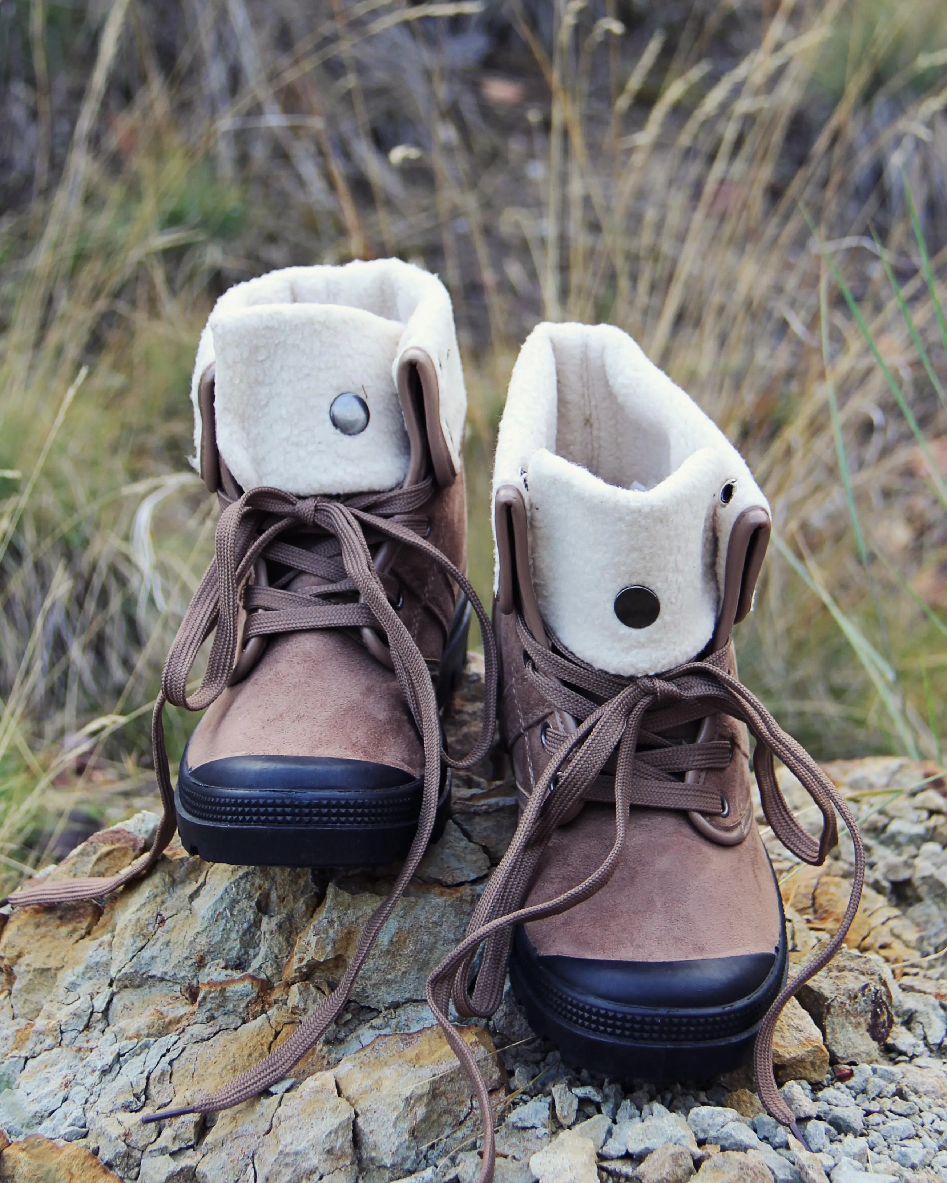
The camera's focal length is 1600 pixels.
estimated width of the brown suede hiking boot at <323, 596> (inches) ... 4.4
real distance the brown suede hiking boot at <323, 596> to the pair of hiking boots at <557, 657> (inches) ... 4.3
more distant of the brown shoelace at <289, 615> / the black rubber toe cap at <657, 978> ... brown shoelace
